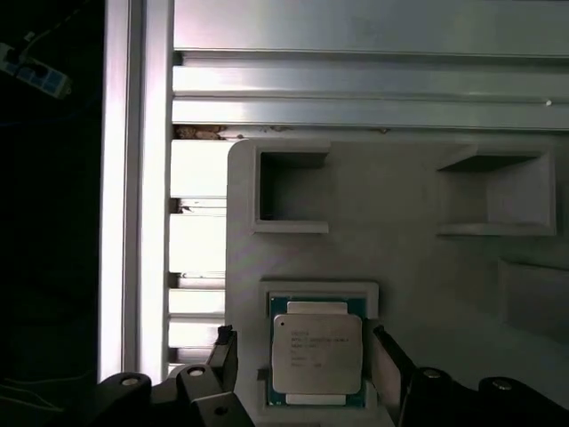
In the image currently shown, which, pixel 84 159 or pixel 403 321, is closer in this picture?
pixel 403 321

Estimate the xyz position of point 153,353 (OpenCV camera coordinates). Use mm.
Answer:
(-69, 71, 188)

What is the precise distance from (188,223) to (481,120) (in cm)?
16.8

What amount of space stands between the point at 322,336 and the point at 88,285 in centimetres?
102.1

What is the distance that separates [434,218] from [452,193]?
0.64 inches

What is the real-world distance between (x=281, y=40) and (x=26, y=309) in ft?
3.773

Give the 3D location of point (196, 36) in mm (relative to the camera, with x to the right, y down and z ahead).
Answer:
(-47, -100, 190)

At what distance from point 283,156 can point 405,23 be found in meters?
0.109

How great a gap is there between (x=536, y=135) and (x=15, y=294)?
1240mm

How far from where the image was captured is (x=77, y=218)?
3.273 feet

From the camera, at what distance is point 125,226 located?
0.616 ft

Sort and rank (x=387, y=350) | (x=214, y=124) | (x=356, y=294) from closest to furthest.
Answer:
(x=387, y=350), (x=356, y=294), (x=214, y=124)

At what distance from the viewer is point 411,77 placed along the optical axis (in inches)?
7.47

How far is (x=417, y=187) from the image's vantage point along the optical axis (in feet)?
0.595

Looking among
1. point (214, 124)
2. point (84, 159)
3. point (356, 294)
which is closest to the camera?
point (356, 294)

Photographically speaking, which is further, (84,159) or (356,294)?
(84,159)

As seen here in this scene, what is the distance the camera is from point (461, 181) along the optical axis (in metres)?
0.181

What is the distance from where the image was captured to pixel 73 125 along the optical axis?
3.273 feet

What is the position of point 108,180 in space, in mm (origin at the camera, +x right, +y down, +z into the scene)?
(-93, -21, 188)

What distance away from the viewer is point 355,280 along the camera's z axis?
0.592 ft

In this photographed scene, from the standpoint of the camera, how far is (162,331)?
0.615 ft

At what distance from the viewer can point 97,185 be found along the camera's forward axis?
998 millimetres
